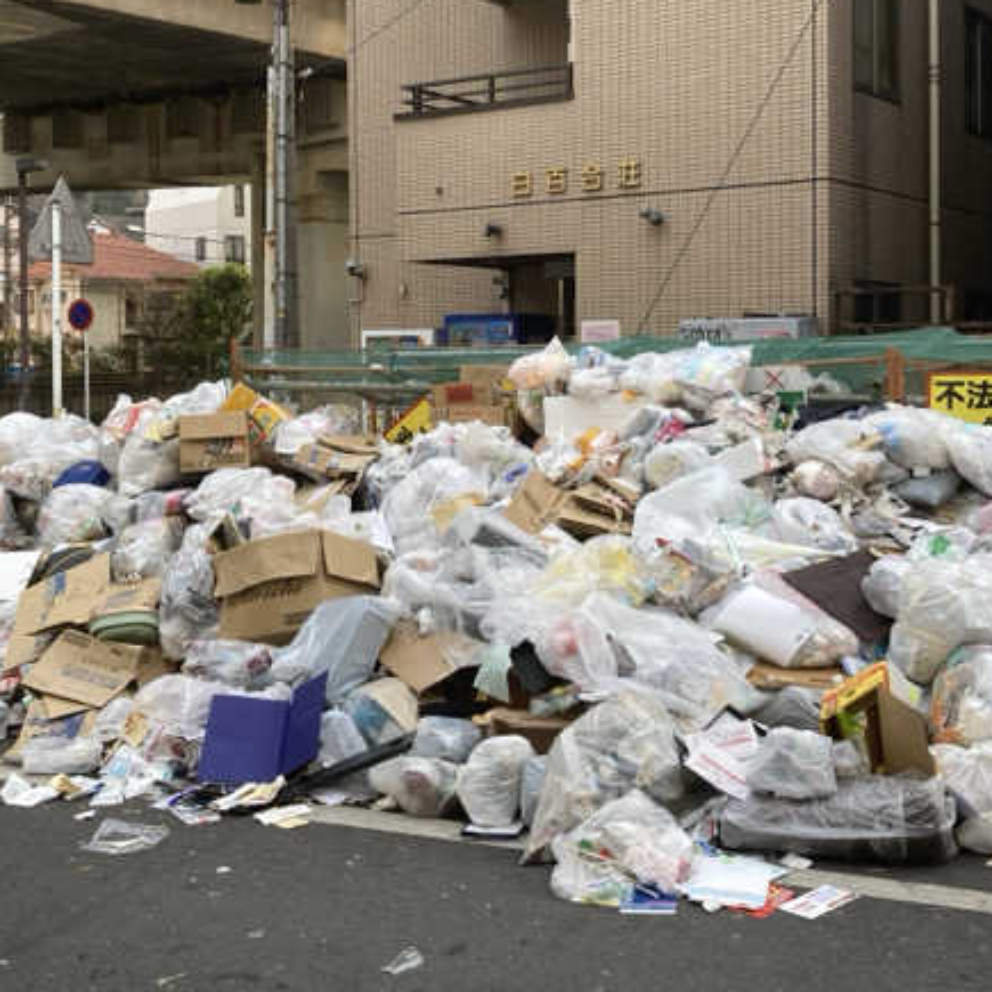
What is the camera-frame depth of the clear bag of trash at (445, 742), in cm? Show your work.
Opposite edges: (416, 731), (478, 742)
Real span parallel to the image plane ≈ 23.5 cm
Span in pixels = √((478 - 416)² + (742 - 731)²) = 63 px
Focal length ≈ 1420 px
Distance = focal length × real span / span in pixels = 1420 × 23.5 / 63 = 529.7 cm
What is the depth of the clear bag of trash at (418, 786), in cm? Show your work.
Opposite edges: (368, 785), (456, 785)
Real span parallel to the image plane ≈ 31.4 cm
Span in pixels = 456 - 368 = 88 px
Distance = focal length × real span / span in pixels = 1420 × 31.4 / 88 = 506.7 cm
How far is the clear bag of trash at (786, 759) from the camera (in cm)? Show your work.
Opposite edges: (746, 777), (837, 777)
Real span parallel to the image plane ≈ 30.2 cm
Span in pixels = 837 - 746 = 91 px
Distance = focal length × real span / span in pixels = 1420 × 30.2 / 91 = 471.3 cm
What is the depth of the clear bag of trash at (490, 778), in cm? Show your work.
Opposite edges: (496, 734), (496, 836)
Real span parallel to the image plane ≈ 35.6 cm
Span in pixels = 836 - 734 = 102 px
Distance = focal length × real span / span in pixels = 1420 × 35.6 / 102 = 495.6 cm
